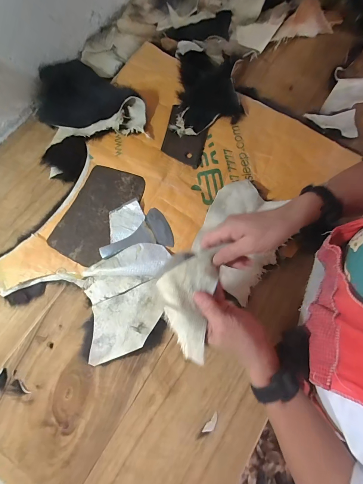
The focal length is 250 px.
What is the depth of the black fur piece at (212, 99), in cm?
59.6
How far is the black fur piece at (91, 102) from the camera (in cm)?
58.6
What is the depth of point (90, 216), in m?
0.51
